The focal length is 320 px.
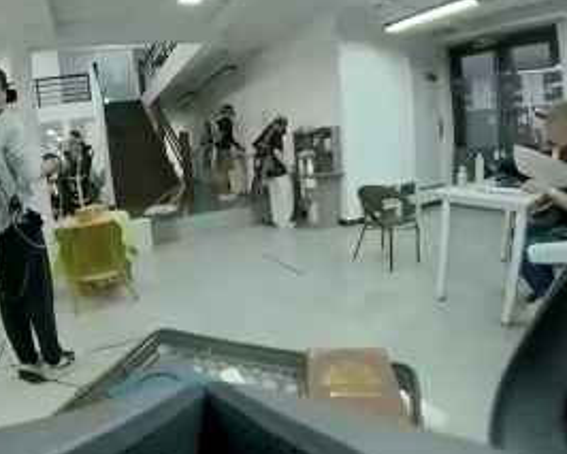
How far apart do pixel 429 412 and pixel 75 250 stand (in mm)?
2446

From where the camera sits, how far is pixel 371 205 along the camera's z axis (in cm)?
296.8

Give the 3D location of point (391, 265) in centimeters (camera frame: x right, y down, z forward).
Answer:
(93.5, 32.7, 282.8)

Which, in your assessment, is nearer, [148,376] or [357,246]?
[148,376]

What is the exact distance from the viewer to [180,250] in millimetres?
3690

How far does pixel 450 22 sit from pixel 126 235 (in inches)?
206.95

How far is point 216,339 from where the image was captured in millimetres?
736

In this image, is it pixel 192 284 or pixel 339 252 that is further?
pixel 339 252

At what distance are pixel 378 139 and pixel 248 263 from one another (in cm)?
257.9

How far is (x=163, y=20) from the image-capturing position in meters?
3.442

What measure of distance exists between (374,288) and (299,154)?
2522mm

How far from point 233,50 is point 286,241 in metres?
3.470

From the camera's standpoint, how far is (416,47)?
4.662 meters

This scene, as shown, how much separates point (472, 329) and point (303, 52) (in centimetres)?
399.7

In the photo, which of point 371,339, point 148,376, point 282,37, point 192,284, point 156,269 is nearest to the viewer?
point 148,376

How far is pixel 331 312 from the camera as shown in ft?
7.248

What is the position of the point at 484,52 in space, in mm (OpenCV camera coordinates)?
(3331, -2714, 4636)

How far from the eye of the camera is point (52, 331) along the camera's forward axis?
1437 millimetres

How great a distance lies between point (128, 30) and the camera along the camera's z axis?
129.71 inches

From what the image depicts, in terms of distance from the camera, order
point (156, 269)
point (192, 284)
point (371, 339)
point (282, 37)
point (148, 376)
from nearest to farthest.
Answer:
point (148, 376), point (371, 339), point (192, 284), point (156, 269), point (282, 37)

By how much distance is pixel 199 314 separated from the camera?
2.217 m

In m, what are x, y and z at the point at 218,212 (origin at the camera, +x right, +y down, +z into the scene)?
(-0.895, -0.210, 4.435)

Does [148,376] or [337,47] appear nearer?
[148,376]
